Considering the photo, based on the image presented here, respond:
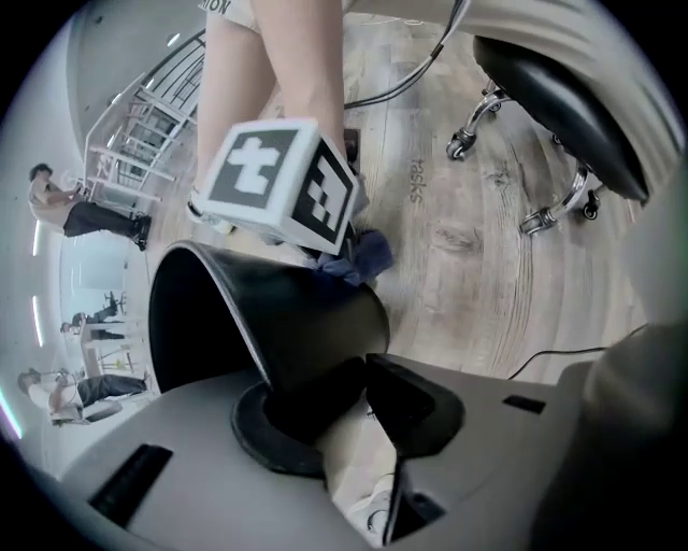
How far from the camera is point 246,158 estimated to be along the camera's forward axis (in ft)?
0.232

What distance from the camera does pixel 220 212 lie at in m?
0.074

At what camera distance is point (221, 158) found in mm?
73

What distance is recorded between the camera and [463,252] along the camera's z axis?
0.236m

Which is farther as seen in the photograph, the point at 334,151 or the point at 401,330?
the point at 401,330

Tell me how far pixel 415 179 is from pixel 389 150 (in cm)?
9.5

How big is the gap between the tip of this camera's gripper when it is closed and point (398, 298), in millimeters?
179

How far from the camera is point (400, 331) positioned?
0.261 m

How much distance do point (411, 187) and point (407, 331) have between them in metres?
0.264

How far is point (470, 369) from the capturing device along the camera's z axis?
213mm

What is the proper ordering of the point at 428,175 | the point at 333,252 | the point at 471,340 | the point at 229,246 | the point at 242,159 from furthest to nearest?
the point at 229,246
the point at 428,175
the point at 471,340
the point at 333,252
the point at 242,159

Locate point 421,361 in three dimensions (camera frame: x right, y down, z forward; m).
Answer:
(0.134, 0.149, 0.244)

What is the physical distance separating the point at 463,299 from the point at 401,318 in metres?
0.110

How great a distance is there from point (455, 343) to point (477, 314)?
0.201 feet

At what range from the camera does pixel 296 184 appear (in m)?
0.072

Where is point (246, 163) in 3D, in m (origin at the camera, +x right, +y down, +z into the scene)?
(-0.054, -0.062, 0.071)

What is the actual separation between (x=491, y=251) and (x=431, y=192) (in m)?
0.150

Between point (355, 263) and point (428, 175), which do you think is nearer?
point (355, 263)

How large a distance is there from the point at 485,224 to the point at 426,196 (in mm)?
118

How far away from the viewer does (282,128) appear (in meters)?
0.068

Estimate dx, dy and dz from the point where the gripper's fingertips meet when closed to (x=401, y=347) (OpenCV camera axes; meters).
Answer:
(0.091, 0.072, 0.148)

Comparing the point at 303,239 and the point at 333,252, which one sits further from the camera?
the point at 333,252

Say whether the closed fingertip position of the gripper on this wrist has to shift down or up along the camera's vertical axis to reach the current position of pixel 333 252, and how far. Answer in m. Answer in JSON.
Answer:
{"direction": "up", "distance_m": 0.071}

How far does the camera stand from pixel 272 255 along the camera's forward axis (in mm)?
364

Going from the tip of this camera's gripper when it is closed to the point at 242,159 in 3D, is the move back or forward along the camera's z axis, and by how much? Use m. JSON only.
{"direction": "back", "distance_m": 0.039}

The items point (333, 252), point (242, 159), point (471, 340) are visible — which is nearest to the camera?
point (242, 159)

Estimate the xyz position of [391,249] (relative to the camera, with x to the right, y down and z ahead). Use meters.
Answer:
(0.084, -0.045, 0.278)
